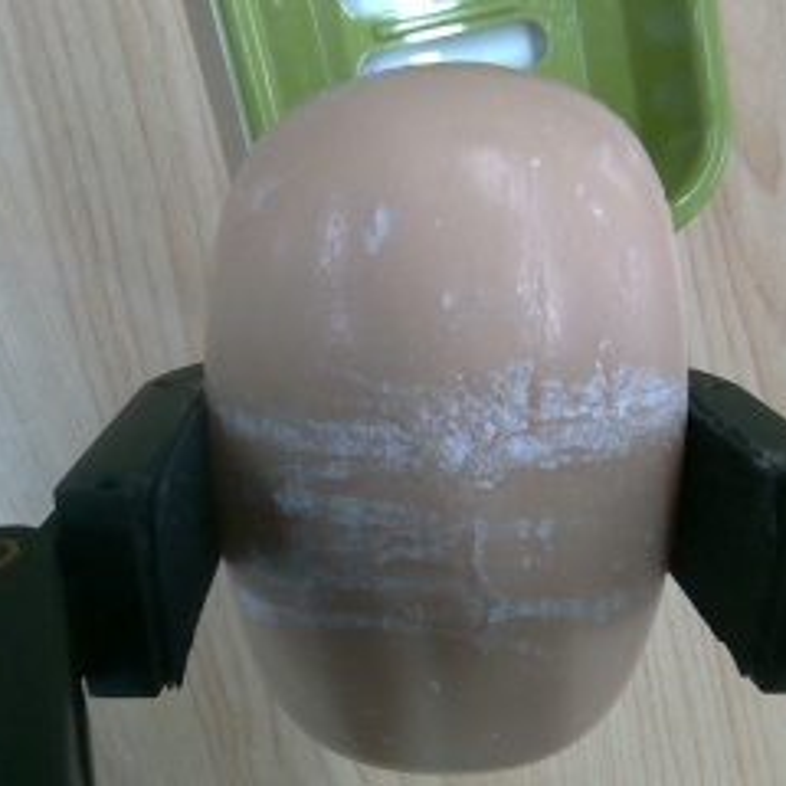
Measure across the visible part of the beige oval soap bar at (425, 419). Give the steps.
Real span ≈ 5.0 cm
Opposite edges: (210, 433), (687, 403)
Apparent span = sqrt((687 - 210)^2 + (433 - 403)^2) = 478 px
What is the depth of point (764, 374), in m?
0.187
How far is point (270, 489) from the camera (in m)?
0.072
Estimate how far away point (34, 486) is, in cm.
17.2
